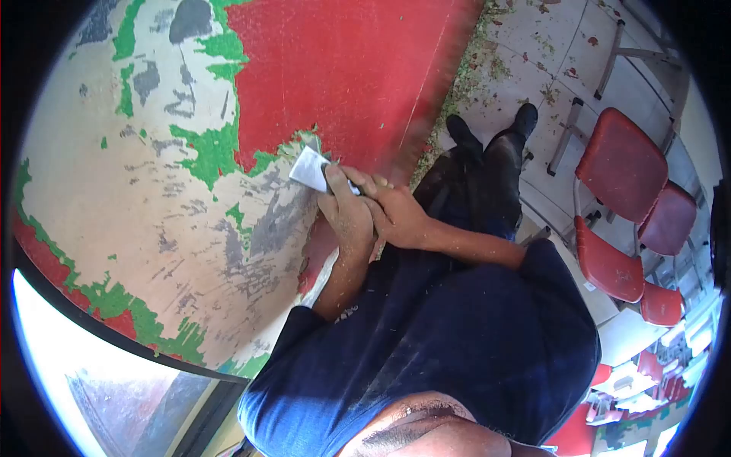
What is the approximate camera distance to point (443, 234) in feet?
1.04

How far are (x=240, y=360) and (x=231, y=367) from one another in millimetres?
28

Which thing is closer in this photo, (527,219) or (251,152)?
(251,152)

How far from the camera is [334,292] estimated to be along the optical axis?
36.5cm

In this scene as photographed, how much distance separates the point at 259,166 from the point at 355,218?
0.420 ft

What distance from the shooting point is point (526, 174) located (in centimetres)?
108.4

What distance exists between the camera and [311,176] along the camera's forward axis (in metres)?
0.27

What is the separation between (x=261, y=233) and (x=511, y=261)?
354 mm

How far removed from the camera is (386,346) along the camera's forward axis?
0.22 metres

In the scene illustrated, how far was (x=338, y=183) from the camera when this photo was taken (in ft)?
0.89

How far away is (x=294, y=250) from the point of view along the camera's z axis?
0.36 metres

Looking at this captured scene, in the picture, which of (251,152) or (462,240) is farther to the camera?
(462,240)

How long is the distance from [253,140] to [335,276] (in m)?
0.23

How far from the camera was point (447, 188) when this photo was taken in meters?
0.51

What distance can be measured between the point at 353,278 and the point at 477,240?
19.5 centimetres

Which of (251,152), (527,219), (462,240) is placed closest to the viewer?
(251,152)

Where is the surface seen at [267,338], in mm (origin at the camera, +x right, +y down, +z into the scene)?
(-220, 210, 425)

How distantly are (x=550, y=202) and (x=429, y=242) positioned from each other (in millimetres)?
1261

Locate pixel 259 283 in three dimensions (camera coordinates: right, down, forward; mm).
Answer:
(-158, 64, 299)

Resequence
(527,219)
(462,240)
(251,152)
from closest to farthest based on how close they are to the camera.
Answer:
(251,152), (462,240), (527,219)

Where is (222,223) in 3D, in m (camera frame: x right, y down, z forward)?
(-0.133, -0.013, 0.178)

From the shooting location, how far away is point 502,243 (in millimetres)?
329

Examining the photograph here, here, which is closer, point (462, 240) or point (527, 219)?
point (462, 240)
